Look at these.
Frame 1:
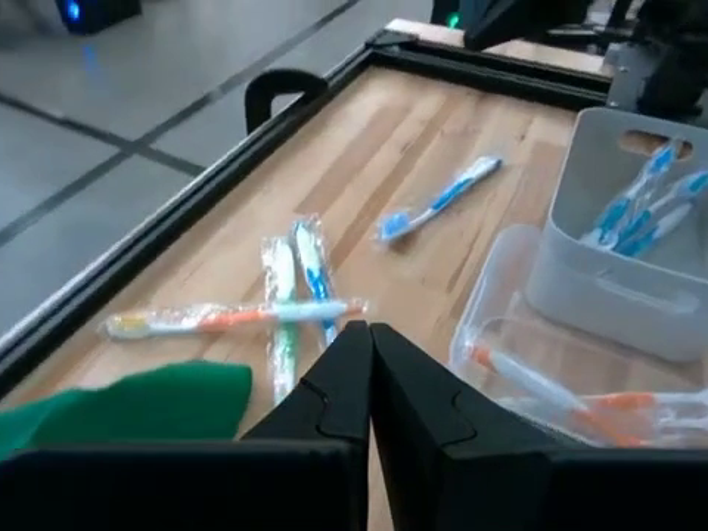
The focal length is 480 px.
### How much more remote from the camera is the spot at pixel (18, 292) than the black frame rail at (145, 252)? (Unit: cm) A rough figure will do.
109

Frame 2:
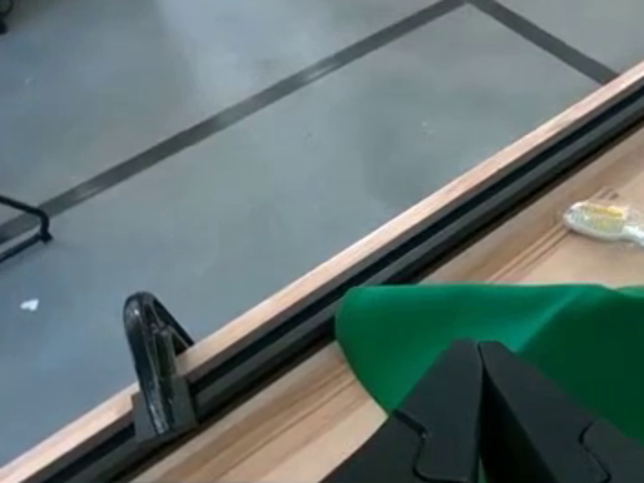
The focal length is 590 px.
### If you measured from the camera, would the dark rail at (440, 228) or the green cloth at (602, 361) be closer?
green cloth

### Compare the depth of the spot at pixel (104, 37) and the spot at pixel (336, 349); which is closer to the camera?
spot at pixel (336, 349)

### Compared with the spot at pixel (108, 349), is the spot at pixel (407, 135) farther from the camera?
yes

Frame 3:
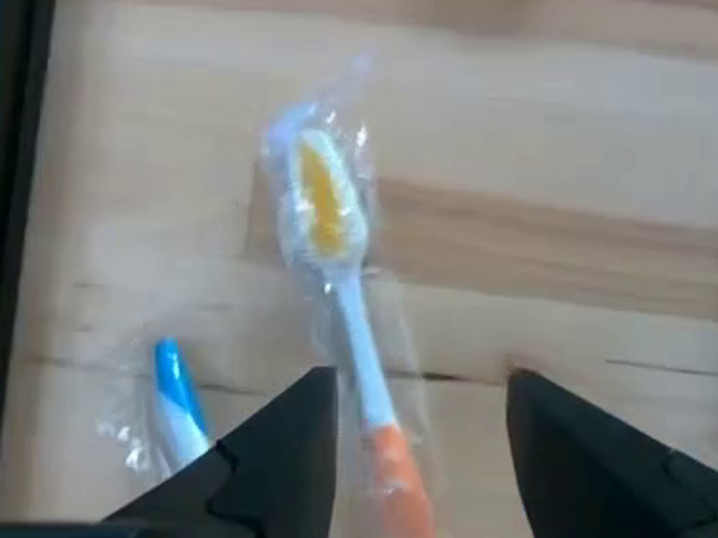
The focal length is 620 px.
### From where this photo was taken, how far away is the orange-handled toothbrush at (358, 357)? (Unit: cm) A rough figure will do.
14

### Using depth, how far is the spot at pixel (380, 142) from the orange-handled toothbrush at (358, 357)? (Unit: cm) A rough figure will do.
5

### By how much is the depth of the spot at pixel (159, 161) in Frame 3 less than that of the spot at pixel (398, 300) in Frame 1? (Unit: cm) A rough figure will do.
24

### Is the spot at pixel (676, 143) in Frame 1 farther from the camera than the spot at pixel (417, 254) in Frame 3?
yes

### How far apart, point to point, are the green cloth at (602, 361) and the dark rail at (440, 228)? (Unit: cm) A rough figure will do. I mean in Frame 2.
12

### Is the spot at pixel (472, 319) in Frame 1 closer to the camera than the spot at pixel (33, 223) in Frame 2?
yes

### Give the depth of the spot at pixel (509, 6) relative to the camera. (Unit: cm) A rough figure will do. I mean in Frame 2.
200

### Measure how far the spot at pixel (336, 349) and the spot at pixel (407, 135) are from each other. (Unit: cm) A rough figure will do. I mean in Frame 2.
145

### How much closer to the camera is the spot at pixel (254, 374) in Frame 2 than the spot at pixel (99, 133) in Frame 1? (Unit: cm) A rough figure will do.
188

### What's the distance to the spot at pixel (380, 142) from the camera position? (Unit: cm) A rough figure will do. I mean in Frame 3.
14

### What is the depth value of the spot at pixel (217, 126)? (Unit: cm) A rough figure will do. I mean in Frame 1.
224

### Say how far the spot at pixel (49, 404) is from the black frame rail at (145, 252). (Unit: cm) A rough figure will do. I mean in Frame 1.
17

